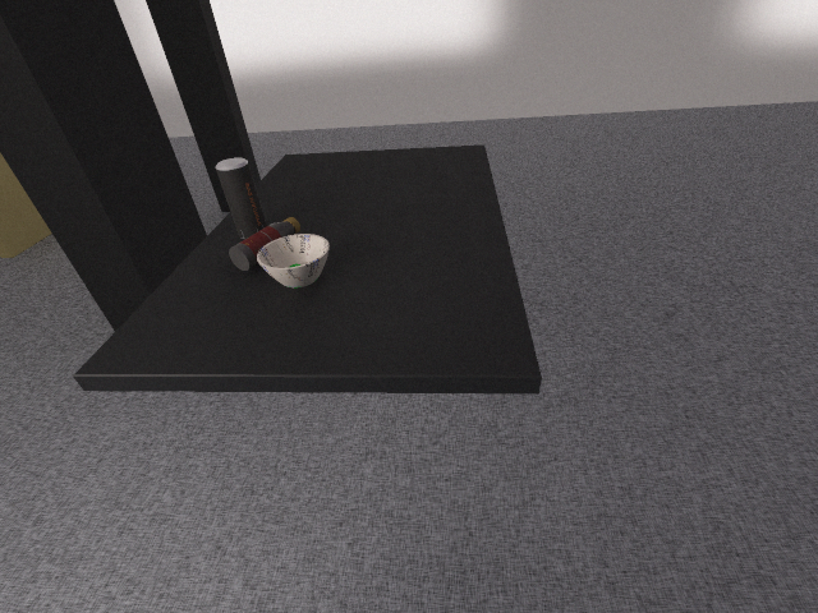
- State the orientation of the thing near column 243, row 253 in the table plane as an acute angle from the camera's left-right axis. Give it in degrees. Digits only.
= 61
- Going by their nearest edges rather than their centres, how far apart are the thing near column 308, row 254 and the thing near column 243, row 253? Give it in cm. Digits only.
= 3.3
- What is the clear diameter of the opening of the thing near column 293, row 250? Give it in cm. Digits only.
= 9.8
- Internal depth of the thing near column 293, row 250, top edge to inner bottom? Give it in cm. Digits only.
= 3.9
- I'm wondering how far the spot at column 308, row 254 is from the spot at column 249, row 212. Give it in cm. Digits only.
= 15.8
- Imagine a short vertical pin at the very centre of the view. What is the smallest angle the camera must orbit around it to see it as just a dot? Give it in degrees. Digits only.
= 53
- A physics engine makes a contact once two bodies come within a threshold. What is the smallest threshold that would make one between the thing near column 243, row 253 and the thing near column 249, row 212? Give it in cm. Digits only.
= 3.4
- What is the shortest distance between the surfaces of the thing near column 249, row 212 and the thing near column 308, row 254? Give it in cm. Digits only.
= 12.1
